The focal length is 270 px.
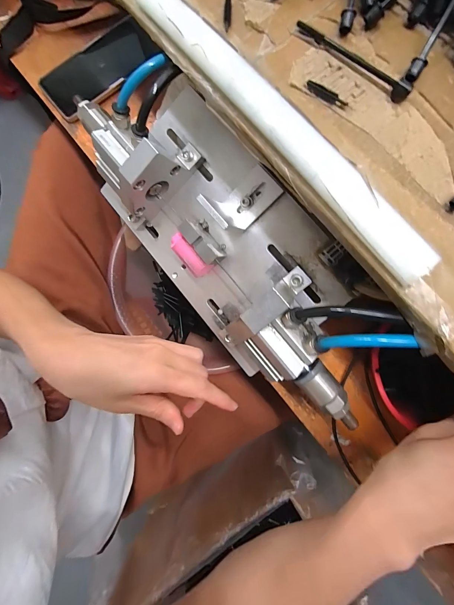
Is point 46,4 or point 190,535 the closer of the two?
point 46,4

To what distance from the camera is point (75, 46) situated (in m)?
0.346

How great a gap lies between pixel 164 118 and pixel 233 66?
13.6cm

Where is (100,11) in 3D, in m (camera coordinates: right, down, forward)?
(-0.180, -0.419, 0.350)

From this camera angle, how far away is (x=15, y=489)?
0.220 meters

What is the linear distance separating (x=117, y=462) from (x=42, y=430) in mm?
140

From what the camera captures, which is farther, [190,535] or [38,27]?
[190,535]

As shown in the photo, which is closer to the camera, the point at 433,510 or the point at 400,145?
the point at 400,145

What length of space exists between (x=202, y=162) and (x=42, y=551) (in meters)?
0.335

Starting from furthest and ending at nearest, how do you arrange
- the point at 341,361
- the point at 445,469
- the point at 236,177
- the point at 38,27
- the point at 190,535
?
the point at 190,535
the point at 38,27
the point at 341,361
the point at 236,177
the point at 445,469

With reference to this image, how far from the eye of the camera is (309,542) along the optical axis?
254 mm

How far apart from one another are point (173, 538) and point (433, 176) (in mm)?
796

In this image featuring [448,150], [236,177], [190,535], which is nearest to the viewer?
[448,150]

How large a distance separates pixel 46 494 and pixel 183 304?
364 mm

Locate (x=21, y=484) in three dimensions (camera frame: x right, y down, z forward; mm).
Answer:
(-143, 124, 226)

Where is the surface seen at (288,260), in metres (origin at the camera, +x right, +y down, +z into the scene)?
(0.063, -0.045, 0.267)

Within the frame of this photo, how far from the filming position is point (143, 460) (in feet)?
1.407

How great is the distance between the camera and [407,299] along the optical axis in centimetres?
16.6

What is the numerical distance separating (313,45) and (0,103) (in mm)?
1594

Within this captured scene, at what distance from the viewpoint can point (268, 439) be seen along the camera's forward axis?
0.735 meters

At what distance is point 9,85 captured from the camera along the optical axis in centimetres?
118.4

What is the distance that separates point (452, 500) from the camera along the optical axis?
0.184 meters

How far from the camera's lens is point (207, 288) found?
30.4cm
